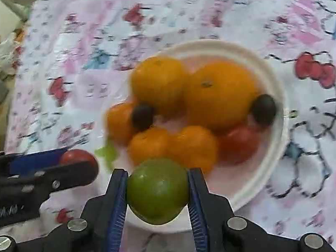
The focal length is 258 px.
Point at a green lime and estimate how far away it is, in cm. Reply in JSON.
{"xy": [157, 196], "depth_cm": 10.6}
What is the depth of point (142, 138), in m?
0.23
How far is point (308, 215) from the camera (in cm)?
14.5
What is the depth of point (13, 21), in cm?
228.8
